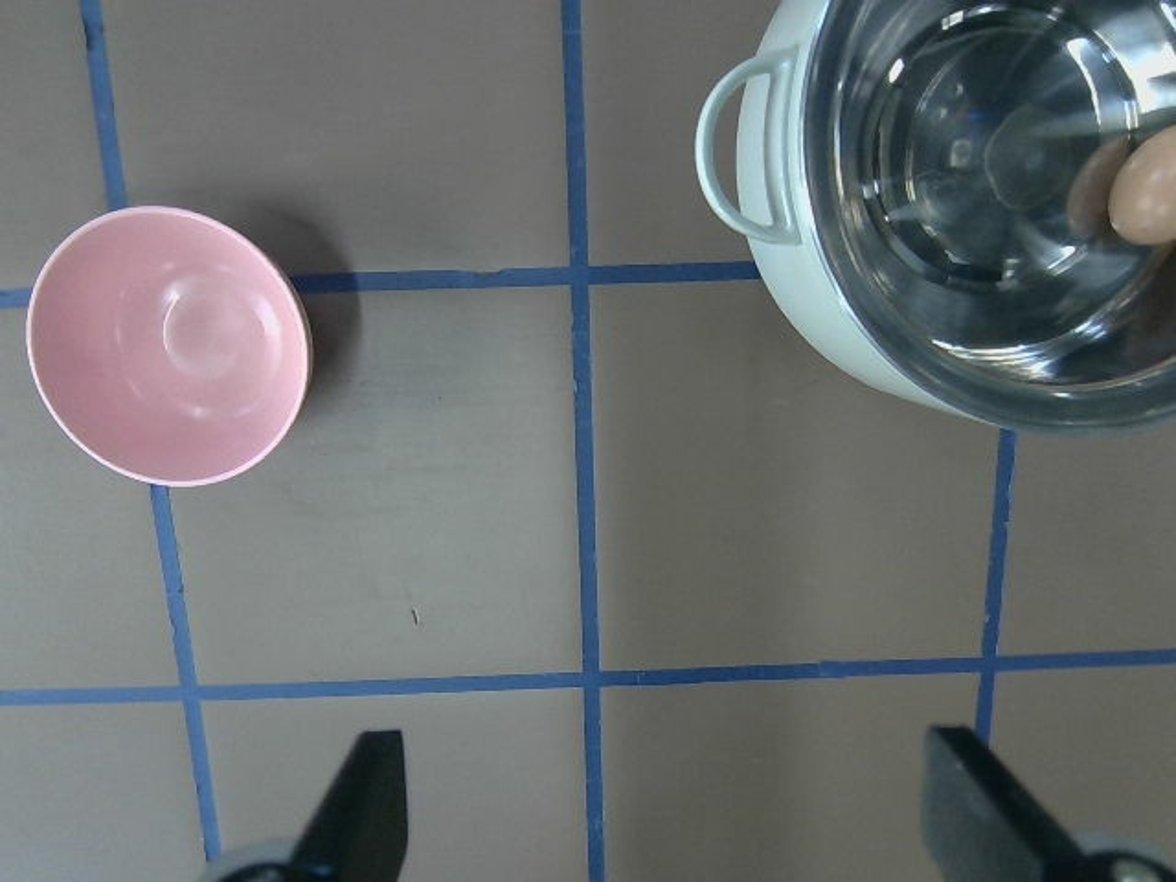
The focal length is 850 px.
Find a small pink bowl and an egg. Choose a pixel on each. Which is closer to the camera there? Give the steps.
Small pink bowl: pixel (169, 339), depth: about 45.2 cm
Egg: pixel (1145, 182), depth: about 38.1 cm
Comparison: 38.1 < 45.2
Closer: egg
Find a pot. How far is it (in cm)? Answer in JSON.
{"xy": [932, 151], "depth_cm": 40.3}
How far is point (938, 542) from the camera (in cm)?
49.3
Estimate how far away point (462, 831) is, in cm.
53.1
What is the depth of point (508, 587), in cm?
49.6
